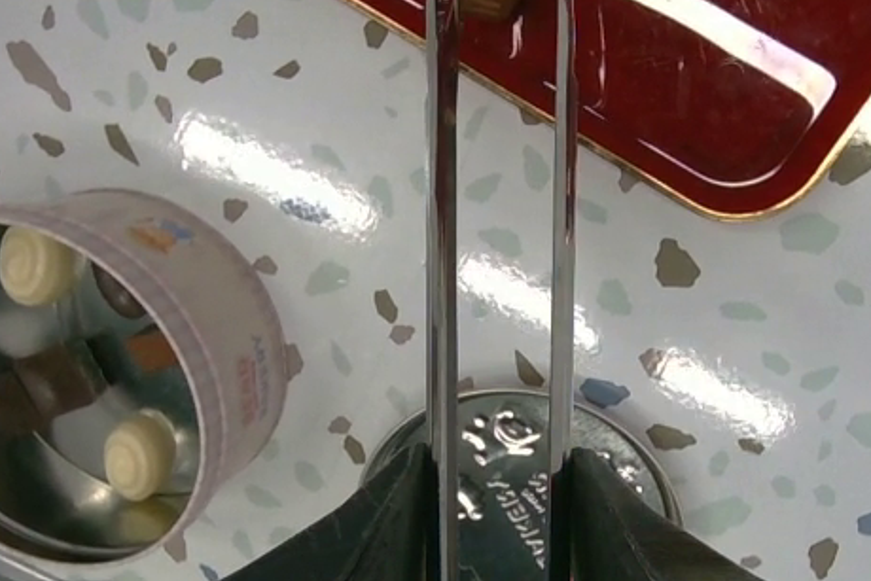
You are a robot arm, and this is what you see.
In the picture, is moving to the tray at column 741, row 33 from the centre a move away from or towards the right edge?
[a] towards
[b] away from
a
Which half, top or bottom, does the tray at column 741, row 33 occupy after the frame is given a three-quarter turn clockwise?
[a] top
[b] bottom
a
